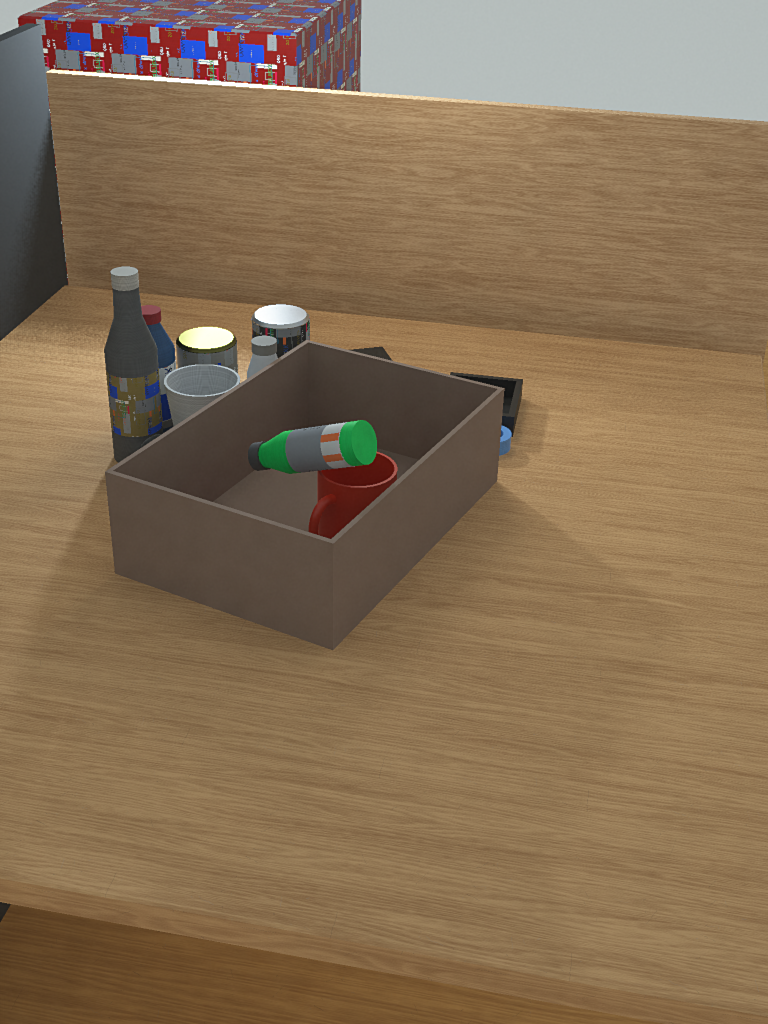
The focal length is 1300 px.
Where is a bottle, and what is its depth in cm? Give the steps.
Position in the image: (316, 448)
Edges: (309, 428), (315, 470)
Size in pixels = sqrt((315 - 309)**2 + (470 - 428)**2) = 42 px
True size ~ 4.3 cm
Distance = focal length * true size / size in pixels = 1300 * 4.3 / 42 = 133.1 cm
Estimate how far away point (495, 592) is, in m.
1.33
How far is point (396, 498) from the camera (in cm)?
127.9
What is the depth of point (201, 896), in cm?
97.5
